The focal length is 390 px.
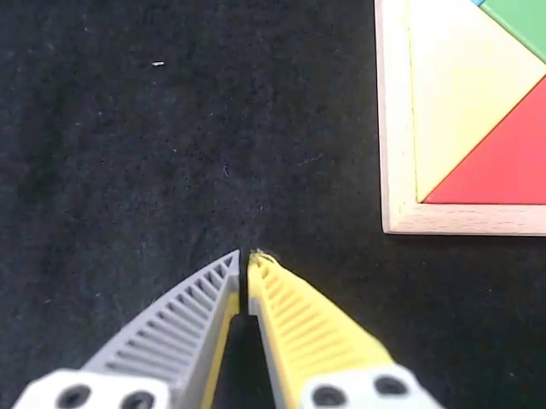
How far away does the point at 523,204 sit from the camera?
0.445 ft

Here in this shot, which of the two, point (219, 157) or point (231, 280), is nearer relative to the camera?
point (231, 280)

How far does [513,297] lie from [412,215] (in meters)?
0.05

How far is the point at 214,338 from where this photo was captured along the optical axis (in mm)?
101

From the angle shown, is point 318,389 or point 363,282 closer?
point 318,389

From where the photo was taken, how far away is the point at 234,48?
14.9cm

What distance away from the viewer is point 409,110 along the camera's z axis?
0.14 m

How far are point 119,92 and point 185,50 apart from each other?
3.0 cm

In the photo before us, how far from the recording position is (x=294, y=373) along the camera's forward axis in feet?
0.27

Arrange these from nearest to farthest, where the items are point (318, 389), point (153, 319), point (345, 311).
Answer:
point (318, 389) → point (153, 319) → point (345, 311)

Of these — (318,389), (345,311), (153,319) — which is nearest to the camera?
(318,389)

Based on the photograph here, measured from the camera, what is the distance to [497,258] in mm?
137

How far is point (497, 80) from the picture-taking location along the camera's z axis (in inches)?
5.51

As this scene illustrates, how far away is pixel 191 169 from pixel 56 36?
75mm

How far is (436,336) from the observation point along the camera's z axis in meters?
0.13

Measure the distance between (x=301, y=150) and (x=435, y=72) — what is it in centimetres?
5.6

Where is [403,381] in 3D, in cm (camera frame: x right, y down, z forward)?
(2.7, 3.5, 7.4)

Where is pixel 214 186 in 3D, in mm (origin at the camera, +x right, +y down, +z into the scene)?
(-18, -5, 143)

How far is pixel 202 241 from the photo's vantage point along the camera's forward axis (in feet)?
0.46

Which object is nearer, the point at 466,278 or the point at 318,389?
the point at 318,389

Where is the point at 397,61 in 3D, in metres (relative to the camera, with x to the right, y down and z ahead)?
(0.049, -0.050, 0.143)

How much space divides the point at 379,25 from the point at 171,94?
0.268 feet

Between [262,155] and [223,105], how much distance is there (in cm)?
2.4
